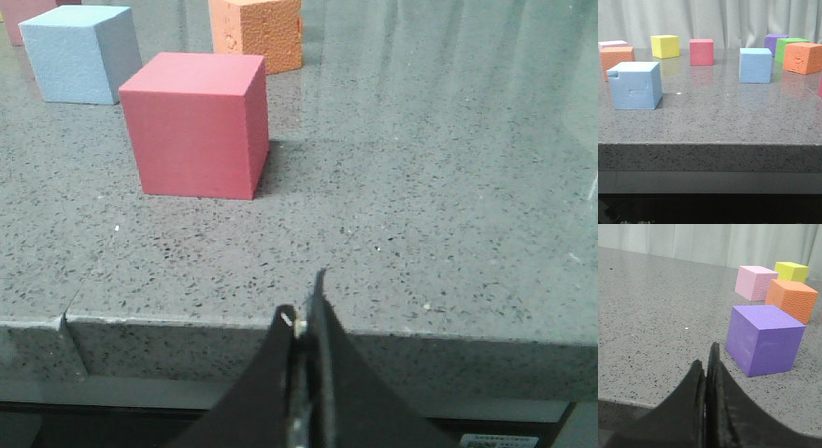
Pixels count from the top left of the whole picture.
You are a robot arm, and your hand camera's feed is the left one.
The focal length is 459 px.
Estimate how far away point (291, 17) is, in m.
0.397
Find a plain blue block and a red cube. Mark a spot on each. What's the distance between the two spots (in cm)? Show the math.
Plain blue block: pixel (76, 51), depth ≈ 34.2 cm
Red cube: pixel (196, 124), depth ≈ 22.8 cm
Gap across the image ≈ 13.5 cm
Depth gap = 34.2 − 22.8 = 11.4 cm
Straight-line distance = √(gap across the image² + depth gap²) = √(13.5² + 11.4²) = 17.7 cm
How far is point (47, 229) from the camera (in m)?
0.232
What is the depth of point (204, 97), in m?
0.220
